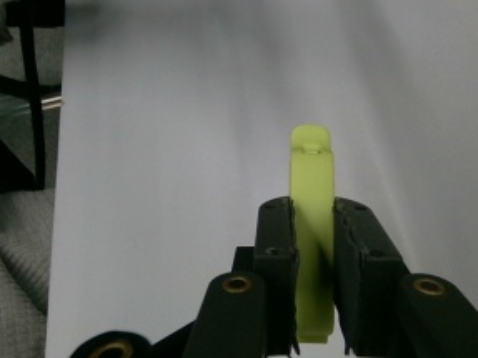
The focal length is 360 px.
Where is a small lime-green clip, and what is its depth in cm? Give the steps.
Position in the image: (312, 193)
Opposite edges: (312, 125), (312, 342)
Size in the image = 342 − 125 = 217 px
Physical size ≈ 6.0 cm
Depth = focal length × physical size / size in the image = 360 × 6.0 / 217 = 10.0 cm
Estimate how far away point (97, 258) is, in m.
0.205
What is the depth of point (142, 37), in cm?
27.3
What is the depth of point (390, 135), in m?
0.216
